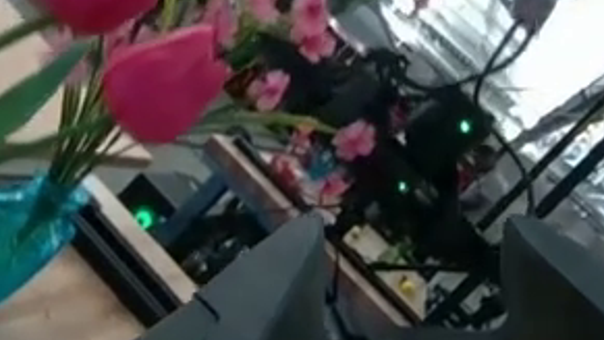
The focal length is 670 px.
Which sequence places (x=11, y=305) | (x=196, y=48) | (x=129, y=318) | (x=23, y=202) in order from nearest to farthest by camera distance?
(x=196, y=48)
(x=23, y=202)
(x=11, y=305)
(x=129, y=318)

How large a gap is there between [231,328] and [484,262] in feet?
2.048

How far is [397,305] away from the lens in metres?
1.843

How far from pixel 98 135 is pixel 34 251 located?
0.102 metres

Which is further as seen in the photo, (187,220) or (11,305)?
(187,220)

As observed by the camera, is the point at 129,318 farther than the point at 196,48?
Yes

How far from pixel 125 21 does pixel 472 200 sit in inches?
19.83

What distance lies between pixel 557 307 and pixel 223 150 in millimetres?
1724

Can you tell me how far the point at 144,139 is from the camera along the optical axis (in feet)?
0.787

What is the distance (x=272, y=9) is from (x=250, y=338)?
412 mm

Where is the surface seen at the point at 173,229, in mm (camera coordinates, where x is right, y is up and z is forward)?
(-353, -162, 1920)

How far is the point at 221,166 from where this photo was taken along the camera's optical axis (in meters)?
1.793

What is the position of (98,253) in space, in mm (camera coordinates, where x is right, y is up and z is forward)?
(-220, -90, 760)

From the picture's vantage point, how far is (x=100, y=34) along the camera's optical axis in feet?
0.695

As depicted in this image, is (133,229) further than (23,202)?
Yes

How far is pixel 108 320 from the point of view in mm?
698

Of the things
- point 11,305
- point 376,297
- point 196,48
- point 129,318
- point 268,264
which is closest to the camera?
point 268,264

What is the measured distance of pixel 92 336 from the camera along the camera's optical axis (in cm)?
65.3

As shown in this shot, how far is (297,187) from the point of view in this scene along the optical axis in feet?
6.658

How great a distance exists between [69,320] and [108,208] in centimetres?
26.7

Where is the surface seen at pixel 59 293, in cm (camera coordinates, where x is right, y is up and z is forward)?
(-22.9, -11.6, 66.9)

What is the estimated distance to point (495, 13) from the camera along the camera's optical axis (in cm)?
527.8

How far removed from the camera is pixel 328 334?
2.243 feet
